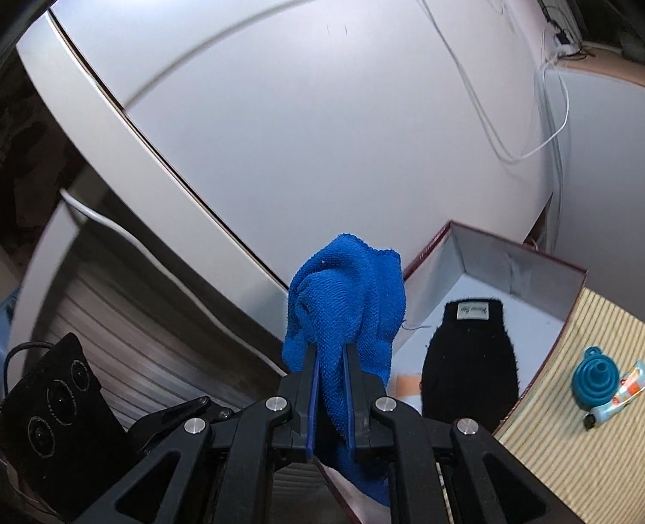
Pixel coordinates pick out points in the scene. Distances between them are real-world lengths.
**how far is it point 121,198 to point 446,233**
About 13.2 in.

**Point 546,286 and point 261,370: which one is nearer to the camera?**
It looks like point 546,286 is nearer.

**Estimate depth: point 237,365.**
About 14.7 in from the camera.

**Estimate depth: point 493,462.**
Somewhere near 1.7 in.

**I need to know if point 446,233 is closer than 6.6 in to the camera. (yes/no)**
no

**How far does the camera sit from point 121,198?**
The depth is 5.6 in.

**Camera-to-point 372,313 range?**
About 5.1 in from the camera.

**Based on this photo, what's the distance between point 237,365 and point 261,370?**
1.6 in or so.

